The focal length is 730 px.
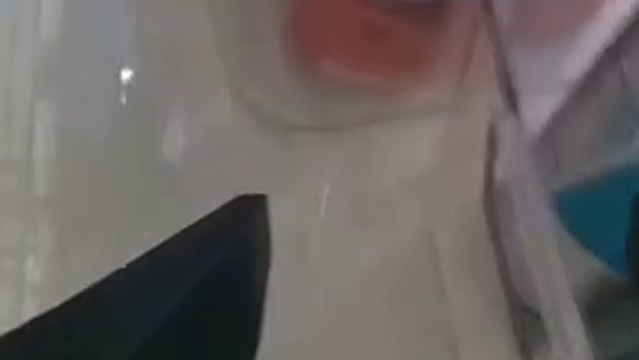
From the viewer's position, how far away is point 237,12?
0.892 feet

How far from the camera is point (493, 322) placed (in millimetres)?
231

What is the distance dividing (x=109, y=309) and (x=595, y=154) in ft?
0.372

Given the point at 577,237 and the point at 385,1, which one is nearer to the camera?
the point at 577,237

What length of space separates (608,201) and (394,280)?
0.094 meters

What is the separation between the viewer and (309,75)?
0.263m

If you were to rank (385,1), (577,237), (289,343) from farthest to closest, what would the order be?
(289,343), (385,1), (577,237)

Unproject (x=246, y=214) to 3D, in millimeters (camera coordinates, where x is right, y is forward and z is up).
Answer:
(-9, 99, -4)

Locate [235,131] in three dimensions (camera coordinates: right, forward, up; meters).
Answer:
(-0.028, 0.252, 0.017)

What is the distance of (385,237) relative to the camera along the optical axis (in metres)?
0.241

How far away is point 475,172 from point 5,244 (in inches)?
5.95

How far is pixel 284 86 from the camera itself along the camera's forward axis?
26.0 cm

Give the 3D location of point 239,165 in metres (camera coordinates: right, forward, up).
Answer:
(-0.026, 0.246, 0.005)

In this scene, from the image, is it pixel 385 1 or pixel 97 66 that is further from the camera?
pixel 97 66

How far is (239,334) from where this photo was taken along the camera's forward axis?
9.4 centimetres

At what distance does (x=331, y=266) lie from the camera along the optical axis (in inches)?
9.26

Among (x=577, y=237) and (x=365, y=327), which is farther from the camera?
(x=365, y=327)

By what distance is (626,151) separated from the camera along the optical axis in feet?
0.468

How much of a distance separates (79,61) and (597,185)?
18.0cm

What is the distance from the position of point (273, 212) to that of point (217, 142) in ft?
0.102

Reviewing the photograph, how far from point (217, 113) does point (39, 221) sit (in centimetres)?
6.4

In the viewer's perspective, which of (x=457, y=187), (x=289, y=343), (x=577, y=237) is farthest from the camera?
(x=457, y=187)

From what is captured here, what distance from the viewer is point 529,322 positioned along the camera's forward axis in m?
0.218
